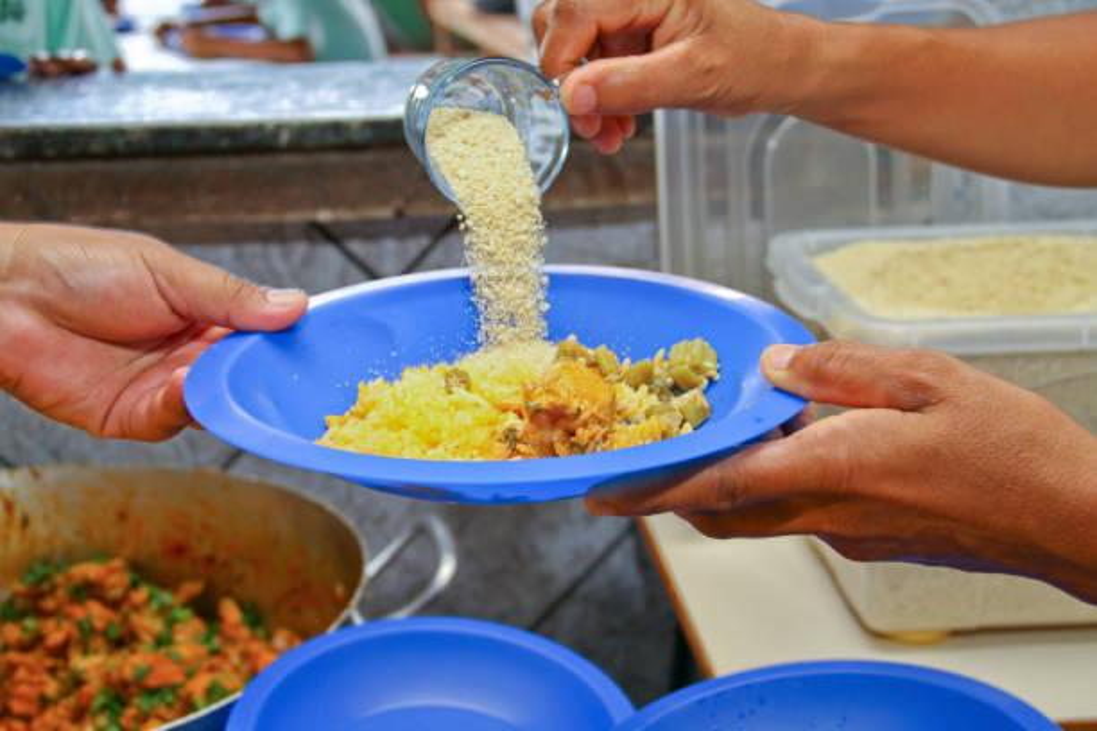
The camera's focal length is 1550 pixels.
Edge to edge, the glass cup spans 62 mm.
The physical length of the blue plastic plate at pixel column 443, row 326 comes to roughly 226 mm.
The estimated depth of the blue plastic plate at pixel column 443, row 326 from the camera is 602 mm.
